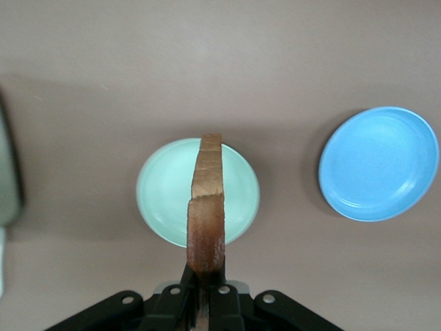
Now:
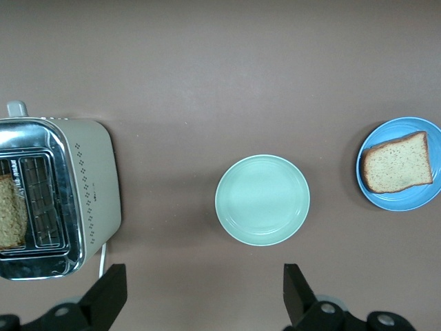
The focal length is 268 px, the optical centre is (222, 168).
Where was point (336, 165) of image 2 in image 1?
[296, 159]
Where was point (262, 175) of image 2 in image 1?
hidden
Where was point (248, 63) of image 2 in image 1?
[191, 9]
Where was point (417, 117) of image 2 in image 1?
[404, 108]
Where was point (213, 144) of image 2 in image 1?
[140, 118]
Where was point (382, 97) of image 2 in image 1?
[365, 77]
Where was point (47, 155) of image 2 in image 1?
out of view
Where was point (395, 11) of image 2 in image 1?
out of view
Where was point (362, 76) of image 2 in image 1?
[344, 46]
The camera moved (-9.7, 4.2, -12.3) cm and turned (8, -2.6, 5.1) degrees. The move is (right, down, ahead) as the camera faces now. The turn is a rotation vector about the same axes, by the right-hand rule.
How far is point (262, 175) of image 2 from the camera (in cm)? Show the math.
Same point in image 1: hidden, so can't triangulate
Estimated depth ≈ 56.8 cm
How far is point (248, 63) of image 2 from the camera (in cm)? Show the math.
Same point in image 1: (191, 9)
Lens distortion: small
Corrected for the turn = (191, 9) rotated by (-8, 2.6, -5.1) degrees = (194, 59)
Disparity in x = 194 − 248 = -54 px
Pixels from centre = 194 − 222 = -28 px
Depth = (focal length × move right − pixels from centre × move ahead) ÷ disparity = (268 × (-9.7) − (-28) × (-12.3)) ÷ (-54) = (-2599.6 − 344.4) ÷ (-54) = -2944 ÷ (-54) = 54.5 cm
